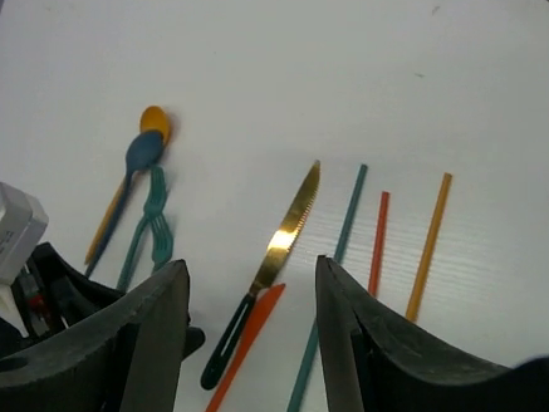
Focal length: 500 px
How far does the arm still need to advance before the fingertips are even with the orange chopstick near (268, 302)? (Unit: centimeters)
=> 10cm.
